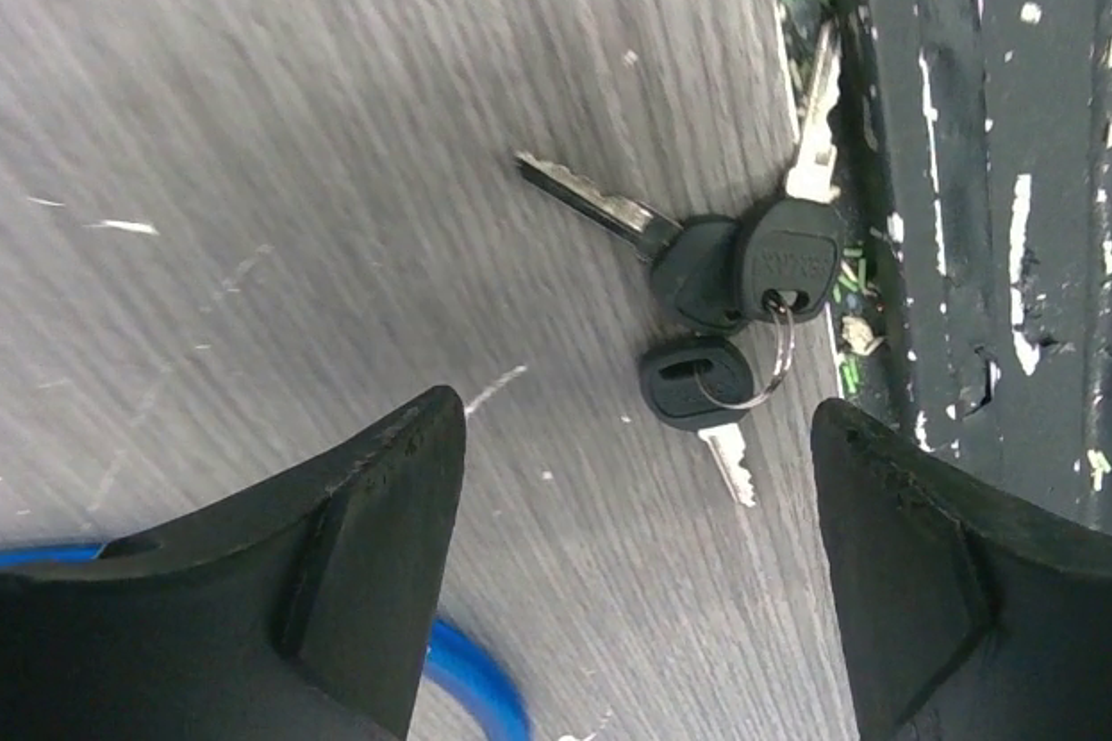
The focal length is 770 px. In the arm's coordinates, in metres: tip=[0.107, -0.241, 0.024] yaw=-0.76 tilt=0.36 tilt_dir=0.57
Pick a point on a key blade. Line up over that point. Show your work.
Key blade: pixel (611, 209)
Spot straight below the gripper: (628, 376)
Gap right in the image: about -0.003 m
Gap up in the image: about 0.038 m
Image right, in the arm's axes = (cos(yaw), sin(yaw)) = (cos(-0.76), sin(-0.76)) = (0.725, -0.689)
Image up, in the arm's axes = (-sin(yaw), cos(yaw)) = (0.689, 0.725)
Move = gap right * image right + gap up * image up = -0.003 * (0.725, -0.689) + 0.038 * (0.689, 0.725) = (0.024, 0.030) m
Goal = tip + move = (0.107, -0.241) + (0.024, 0.030) = (0.131, -0.211) m
Distance to move = sqrt(0.024^2 + 0.030^2) = 0.038 m
Lined up before moving (within 0.02 m)? 0.038 >= 0.02, so no
